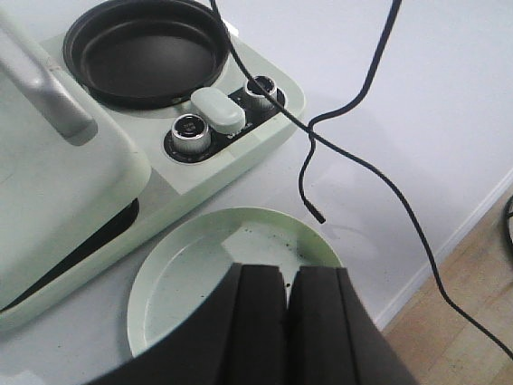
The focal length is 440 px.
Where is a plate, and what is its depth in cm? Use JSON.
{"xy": [185, 266], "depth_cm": 40.0}
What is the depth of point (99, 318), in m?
0.38
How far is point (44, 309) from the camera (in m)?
0.35
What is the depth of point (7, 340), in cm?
36.1
